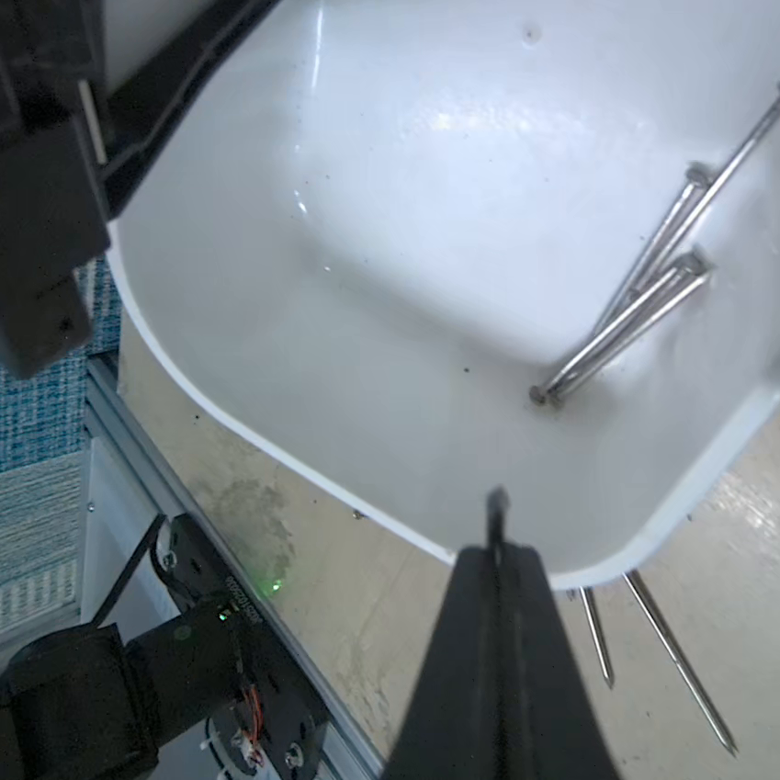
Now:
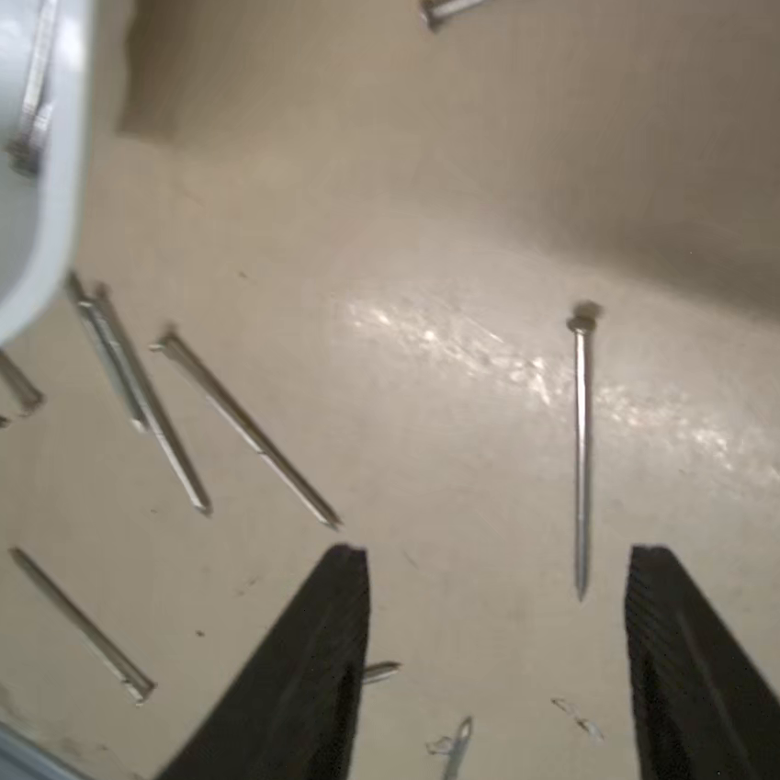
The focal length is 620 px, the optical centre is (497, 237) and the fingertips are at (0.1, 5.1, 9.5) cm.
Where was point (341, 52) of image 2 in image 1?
out of view
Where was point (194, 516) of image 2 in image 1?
[599, 682]
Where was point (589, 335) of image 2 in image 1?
out of view
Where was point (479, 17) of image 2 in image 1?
out of view
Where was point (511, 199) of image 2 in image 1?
out of view
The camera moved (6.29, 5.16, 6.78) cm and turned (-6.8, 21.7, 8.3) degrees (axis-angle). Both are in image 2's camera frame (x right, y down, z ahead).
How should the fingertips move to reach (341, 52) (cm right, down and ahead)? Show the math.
Same point in image 1: out of view, so can't triangulate
Depth ≈ 14.9 cm
Right of the camera ≈ -3.8 cm
Down from the camera ≈ -4.1 cm
From the fingertips = (right, down, depth) - fingertips = (-3.8, -4.1, 14.9) - (0.1, 5.1, 9.5) = (-3.9, -9.2, 5.4) cm
Between the fingers? no
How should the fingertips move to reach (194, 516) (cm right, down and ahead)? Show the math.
Same point in image 1: (599, 682)
Lens distortion: small
Corrected for the turn = (599, 682) rotated by (6.8, -21.7, -8.3) degrees = (417, 575)
Disparity in x = 417 - 194 = 223 px
Pixels from centre = 417 - 497 = -80 px
Depth = (focal length * move right - pixels from centre * move ahead) / disparity = (620 * 6.29 - (-80) * 6.78) / 223 = (3899.8 - (-542.4)) / 223 = 4442.2 / 223 = 19.9 cm
Right of the camera ≈ -9.8 cm
Down from the camera ≈ 8.4 cm
From the fingertips = (right, down, depth) - fingertips = (-9.8, 8.4, 19.9) - (0.1, 5.1, 9.5) = (-9.9, 3.3, 10.4) cm
Between the fingers? no
